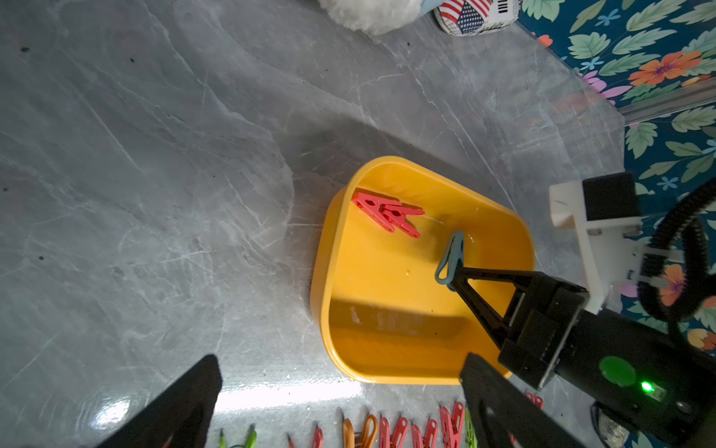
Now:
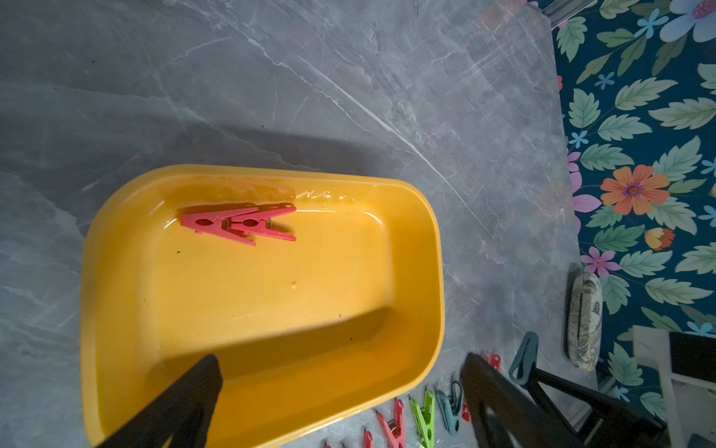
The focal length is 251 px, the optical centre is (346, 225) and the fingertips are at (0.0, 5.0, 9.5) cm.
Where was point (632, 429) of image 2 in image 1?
out of view
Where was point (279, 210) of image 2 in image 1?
[412, 210]
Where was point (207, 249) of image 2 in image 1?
[363, 223]
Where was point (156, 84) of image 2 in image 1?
[357, 95]
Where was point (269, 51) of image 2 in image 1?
[426, 91]
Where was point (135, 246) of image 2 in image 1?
[342, 208]
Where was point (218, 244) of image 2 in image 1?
[370, 222]
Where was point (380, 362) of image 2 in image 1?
[452, 357]
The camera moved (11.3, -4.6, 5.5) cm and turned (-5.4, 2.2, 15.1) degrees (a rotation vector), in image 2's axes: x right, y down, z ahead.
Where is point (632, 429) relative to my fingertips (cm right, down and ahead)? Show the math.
In image 1: out of view, so can't triangulate
Depth by eye: about 19.1 cm
Right of the camera: about 21.9 cm
Down from the camera: about 14.5 cm
Offset = (right, down, depth) - fingertips = (21.9, 14.5, 19.1) - (0.0, 5.0, 9.5) = (21.9, 9.5, 9.6) cm
Between the fingers? no
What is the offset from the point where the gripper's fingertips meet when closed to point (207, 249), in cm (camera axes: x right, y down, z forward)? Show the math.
In image 1: (363, 223)
Lens distortion: small
Without the rotation = (363, 223) rotated by (5.4, -2.2, -15.1) degrees = (349, 196)
Shift in x = 349 - 207 = 142 px
Pixels from centre = 349 - 346 = 3 px
Depth = (focal length * move right - pixels from centre * move ahead) / shift = (251 * 11.3 - 3 * 5.5) / 142 = (2836.3 - 16.5) / 142 = 2819.8 / 142 = 19.9 cm
Right of the camera = (x - centre x) * depth / focal length = (207 - 346) * 19.9 / 251 = -11.0 cm
Down from the camera = (y - centre y) * depth / focal length = (249 - 225) * 19.9 / 251 = 1.9 cm
Offset = (right, down, depth) - fingertips = (-11.0, 1.9, 19.9) - (0.0, 5.0, 9.5) = (-11.0, -3.1, 10.4) cm
Between the fingers? no
